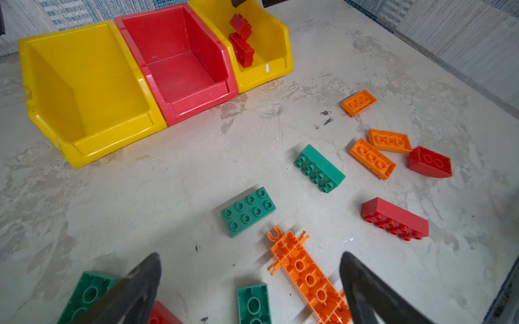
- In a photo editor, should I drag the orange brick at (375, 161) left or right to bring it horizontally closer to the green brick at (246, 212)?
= left
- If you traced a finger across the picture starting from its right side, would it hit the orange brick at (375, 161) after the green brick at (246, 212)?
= no
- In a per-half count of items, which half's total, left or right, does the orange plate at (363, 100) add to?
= right
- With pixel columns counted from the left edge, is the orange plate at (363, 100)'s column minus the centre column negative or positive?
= positive
